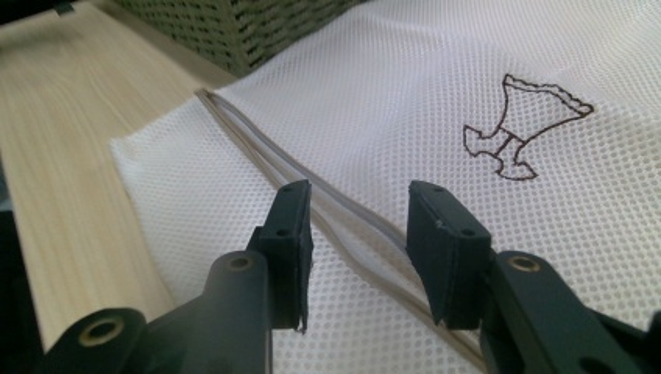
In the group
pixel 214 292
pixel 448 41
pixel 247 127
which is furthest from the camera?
pixel 448 41

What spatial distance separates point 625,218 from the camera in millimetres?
158

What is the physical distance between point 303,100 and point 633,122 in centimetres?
20.6

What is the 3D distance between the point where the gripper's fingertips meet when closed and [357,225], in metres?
0.064

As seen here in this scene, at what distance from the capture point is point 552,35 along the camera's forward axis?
26.7cm

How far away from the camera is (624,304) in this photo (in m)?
0.134

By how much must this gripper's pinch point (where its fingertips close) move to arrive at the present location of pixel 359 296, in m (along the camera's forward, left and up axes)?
(0.038, -0.004, -0.042)

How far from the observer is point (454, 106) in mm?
224

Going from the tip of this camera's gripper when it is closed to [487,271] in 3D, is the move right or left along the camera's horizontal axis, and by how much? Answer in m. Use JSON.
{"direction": "right", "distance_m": 0.025}

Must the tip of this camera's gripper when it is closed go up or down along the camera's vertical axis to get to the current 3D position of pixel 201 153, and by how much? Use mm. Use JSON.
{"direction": "up", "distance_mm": 29}

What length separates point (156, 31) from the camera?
38.3 cm

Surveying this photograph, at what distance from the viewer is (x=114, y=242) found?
18.9cm

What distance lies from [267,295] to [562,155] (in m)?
0.192

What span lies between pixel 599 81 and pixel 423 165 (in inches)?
5.55

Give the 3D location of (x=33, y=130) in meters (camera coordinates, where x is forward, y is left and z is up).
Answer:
(0.278, 0.245, 0.047)

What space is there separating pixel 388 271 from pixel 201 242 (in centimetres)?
9.9

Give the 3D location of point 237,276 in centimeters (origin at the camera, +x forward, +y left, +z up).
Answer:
(6.5, 1.8, -1.7)

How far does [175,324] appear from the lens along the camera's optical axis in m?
0.060

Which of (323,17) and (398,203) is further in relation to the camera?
(323,17)

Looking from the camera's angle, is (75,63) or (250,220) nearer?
(250,220)

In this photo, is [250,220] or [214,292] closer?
[214,292]

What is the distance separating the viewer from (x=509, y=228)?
16.3 cm

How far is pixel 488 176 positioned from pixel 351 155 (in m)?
0.078

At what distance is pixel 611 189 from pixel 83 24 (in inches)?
22.21

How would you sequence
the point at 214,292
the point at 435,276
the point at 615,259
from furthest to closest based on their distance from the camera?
the point at 615,259
the point at 435,276
the point at 214,292

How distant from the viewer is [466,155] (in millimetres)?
197

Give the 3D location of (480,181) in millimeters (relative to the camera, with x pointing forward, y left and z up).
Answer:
(183, -82, 3)
